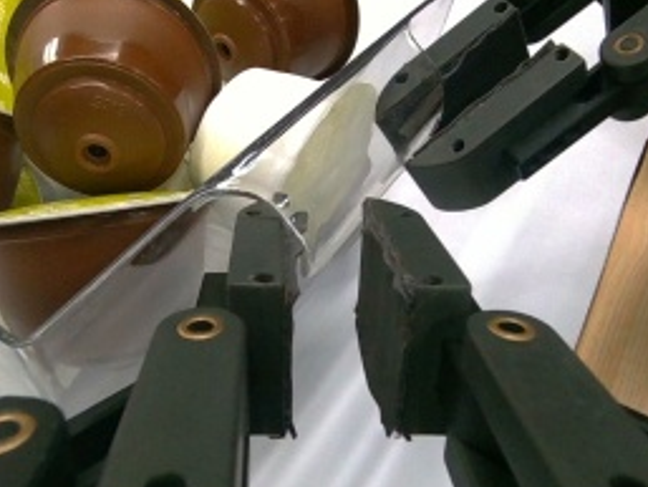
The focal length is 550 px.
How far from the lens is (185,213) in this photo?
8.6 cm

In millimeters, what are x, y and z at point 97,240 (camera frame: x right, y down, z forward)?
(-40, 0, 93)

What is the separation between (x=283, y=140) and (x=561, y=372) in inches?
2.55

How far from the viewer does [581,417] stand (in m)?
0.054

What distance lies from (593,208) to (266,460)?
0.592 feet

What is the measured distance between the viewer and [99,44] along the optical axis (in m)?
0.106

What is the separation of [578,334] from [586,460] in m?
0.170

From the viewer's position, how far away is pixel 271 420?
76 millimetres

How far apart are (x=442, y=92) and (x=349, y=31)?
4.9 centimetres

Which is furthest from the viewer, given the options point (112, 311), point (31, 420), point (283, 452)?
point (283, 452)

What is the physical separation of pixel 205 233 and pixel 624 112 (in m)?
0.090

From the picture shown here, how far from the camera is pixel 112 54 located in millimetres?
105

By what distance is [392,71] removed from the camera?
0.420 feet

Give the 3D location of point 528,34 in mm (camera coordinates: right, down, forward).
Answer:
(53, -54, 146)

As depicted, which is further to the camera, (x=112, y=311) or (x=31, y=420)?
(x=112, y=311)

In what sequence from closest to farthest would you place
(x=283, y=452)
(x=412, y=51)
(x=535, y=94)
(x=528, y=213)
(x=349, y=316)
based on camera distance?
(x=535, y=94) < (x=412, y=51) < (x=283, y=452) < (x=349, y=316) < (x=528, y=213)

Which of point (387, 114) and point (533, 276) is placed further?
point (533, 276)

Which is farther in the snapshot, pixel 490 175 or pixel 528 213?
pixel 528 213

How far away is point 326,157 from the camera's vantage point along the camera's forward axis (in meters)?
0.115

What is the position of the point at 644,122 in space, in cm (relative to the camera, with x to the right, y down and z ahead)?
(16.7, -6.3, 29.7)

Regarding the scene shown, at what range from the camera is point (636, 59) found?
106 millimetres

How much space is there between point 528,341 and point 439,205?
66 mm

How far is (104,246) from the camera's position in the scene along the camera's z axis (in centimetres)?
9.3
